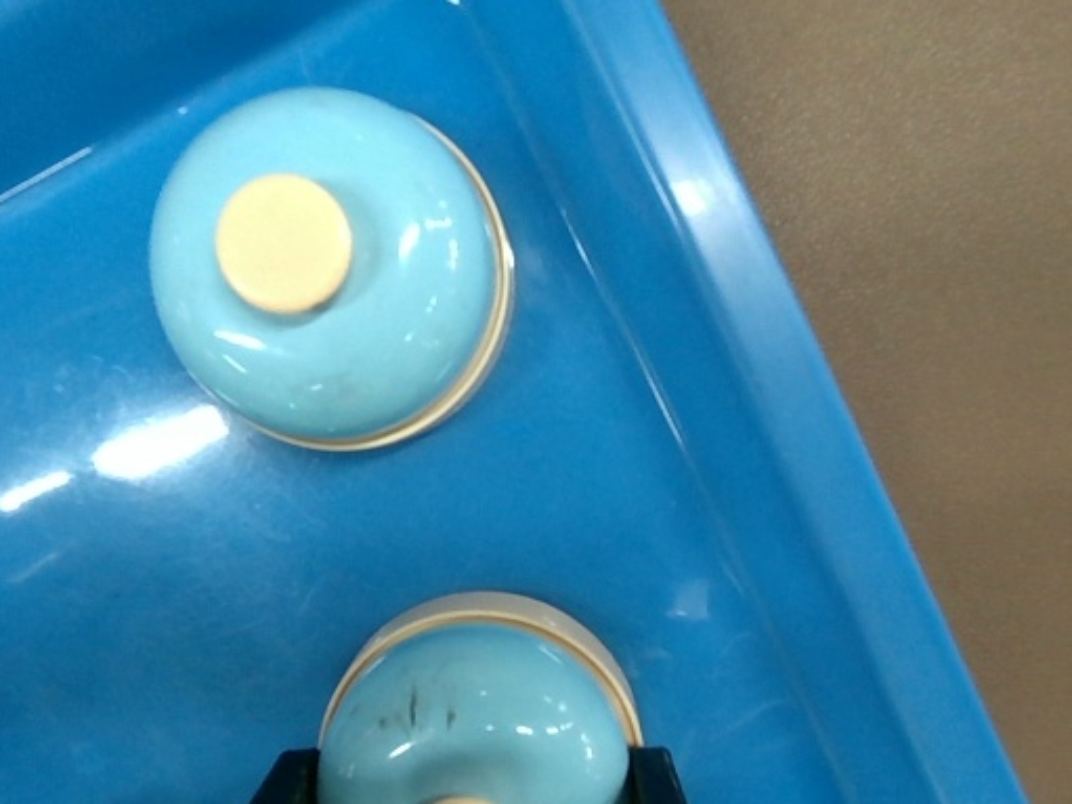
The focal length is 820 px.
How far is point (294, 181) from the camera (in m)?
0.117
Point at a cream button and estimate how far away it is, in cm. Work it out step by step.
Position in the image: (282, 234)
Edge pixels: (261, 177), (306, 310)
Size in pixels = √((306 − 261)² + (310 − 177)²) = 140 px
Physical size ≈ 2.0 cm
Distance = focal length × physical size / size in pixels = 820 × 2.0 / 140 = 11.7 cm
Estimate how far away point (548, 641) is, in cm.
14.7
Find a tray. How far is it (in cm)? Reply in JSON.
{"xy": [118, 590], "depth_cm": 16.8}
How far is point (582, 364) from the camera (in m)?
0.160
